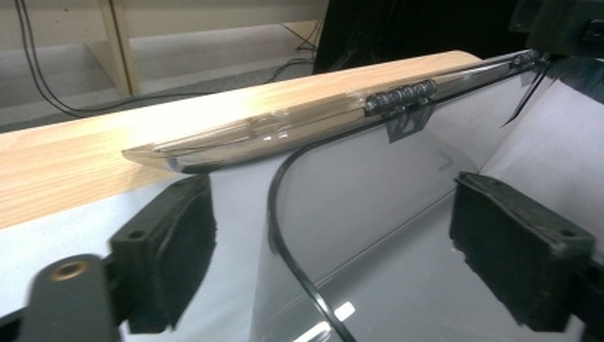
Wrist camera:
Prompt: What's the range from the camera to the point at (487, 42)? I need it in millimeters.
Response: 1077 millimeters

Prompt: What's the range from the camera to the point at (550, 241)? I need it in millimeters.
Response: 64 millimeters

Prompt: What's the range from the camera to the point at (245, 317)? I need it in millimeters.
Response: 130 millimeters

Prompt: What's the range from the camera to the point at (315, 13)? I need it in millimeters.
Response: 1547 millimeters

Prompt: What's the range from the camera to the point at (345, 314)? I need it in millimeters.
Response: 140 millimeters

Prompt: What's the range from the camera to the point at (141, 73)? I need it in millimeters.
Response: 1382 millimeters

